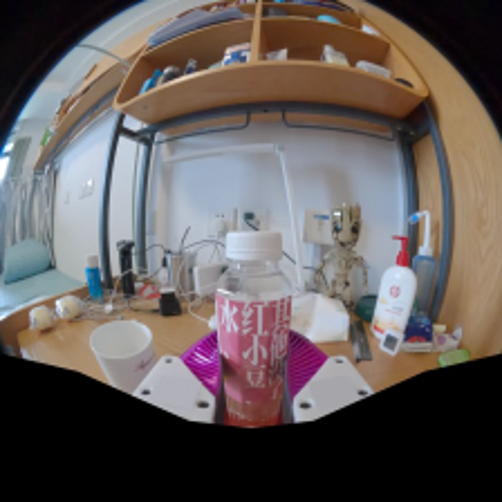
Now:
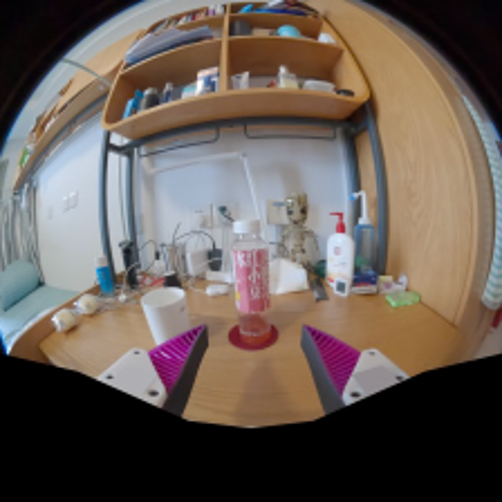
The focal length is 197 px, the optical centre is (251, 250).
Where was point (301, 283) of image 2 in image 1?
[340, 333]
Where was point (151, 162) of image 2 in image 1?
[169, 151]
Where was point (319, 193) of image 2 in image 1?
[371, 209]
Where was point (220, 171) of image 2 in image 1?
[251, 168]
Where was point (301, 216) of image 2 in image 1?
[351, 236]
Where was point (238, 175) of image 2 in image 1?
[273, 175]
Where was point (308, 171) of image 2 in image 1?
[359, 179]
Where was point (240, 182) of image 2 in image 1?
[275, 184]
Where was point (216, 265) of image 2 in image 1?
hidden
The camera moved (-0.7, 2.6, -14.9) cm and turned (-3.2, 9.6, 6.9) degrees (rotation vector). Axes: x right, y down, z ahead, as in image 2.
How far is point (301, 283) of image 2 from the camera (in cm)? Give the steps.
Same point in image 1: (340, 333)
Lens distortion: too large to triangulate
Depth: about 46.5 cm
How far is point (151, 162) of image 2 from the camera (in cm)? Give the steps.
Same point in image 1: (169, 151)
Lens distortion: too large to triangulate
Depth: about 63.7 cm
